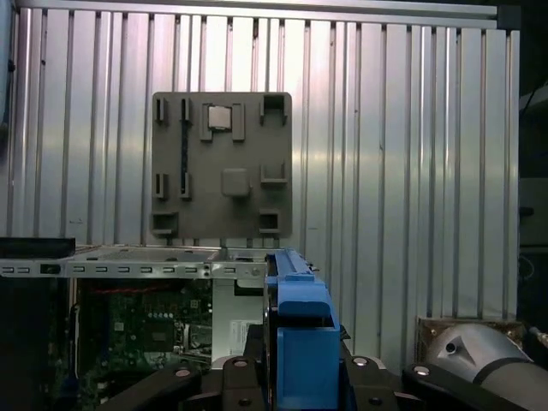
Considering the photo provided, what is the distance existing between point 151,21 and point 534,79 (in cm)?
159.5

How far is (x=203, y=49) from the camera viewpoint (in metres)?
0.518

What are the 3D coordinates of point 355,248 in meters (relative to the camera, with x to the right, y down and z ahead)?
(0.128, 0.060, 0.519)

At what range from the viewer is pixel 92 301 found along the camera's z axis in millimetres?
438

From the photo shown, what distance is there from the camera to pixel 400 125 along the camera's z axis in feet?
1.720

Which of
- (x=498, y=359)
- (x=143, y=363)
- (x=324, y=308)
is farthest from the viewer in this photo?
(x=143, y=363)

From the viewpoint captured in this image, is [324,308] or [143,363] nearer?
[324,308]

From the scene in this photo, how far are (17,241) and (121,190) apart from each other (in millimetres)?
169

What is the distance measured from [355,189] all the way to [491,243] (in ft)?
0.751

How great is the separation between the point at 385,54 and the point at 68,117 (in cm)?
49.7

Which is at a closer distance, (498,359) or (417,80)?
(498,359)

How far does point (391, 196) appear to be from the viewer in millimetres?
521

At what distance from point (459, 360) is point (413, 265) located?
0.141m

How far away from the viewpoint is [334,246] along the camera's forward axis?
0.516 m

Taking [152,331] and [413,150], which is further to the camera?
[413,150]

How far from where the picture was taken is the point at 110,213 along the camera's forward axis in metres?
0.506

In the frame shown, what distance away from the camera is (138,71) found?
0.513 meters

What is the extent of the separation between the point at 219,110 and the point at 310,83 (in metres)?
0.146

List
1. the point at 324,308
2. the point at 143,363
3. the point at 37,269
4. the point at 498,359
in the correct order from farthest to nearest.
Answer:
the point at 143,363, the point at 498,359, the point at 37,269, the point at 324,308

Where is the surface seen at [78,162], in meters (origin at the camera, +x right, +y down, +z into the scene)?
(-0.291, -0.071, 0.506)

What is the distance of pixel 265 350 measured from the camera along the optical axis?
0.409ft

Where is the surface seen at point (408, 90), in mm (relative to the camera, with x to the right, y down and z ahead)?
(214, -186, 528)

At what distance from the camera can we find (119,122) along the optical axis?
512mm
